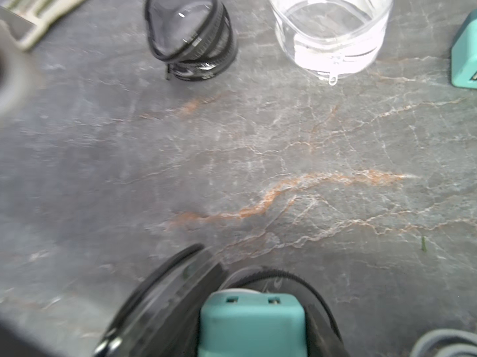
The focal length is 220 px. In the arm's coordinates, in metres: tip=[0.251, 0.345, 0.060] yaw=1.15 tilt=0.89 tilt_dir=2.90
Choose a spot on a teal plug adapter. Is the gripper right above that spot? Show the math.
Teal plug adapter: at (251, 344)
Where the gripper would land: (250, 320)
Gap right in the image ~ 0.005 m
Gap up in the image ~ -0.006 m
Image right, in the arm's axes = (cos(yaw), sin(yaw)) = (cos(1.15), sin(1.15)) = (0.408, 0.913)
Image up, in the arm's axes = (-sin(yaw), cos(yaw)) = (-0.913, 0.408)
Move = gap right * image right + gap up * image up = 0.005 * (0.408, 0.913) + (-0.006) * (-0.913, 0.408) = (0.008, 0.002) m
Goal = tip + move = (0.251, 0.345) + (0.008, 0.002) = (0.259, 0.347) m
Length of the move = sqrt(0.008**2 + 0.002**2) = 0.008 m
Lined up (within 0.02 m)? 0.008 < 0.02, so yes
